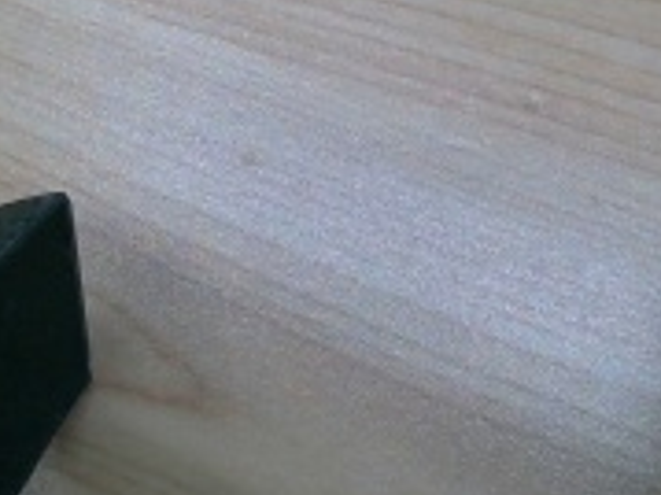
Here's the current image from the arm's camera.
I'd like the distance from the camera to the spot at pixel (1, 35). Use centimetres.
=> Around 12.3 centimetres.
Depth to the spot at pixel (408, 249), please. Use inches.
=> Around 4.2 inches.
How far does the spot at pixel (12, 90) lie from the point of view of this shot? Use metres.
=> Around 0.119 metres.
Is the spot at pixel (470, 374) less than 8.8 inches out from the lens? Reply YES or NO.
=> YES.
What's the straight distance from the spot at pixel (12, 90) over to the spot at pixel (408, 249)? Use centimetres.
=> Around 6.3 centimetres.
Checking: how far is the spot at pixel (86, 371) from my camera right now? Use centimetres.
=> Around 10.2 centimetres.
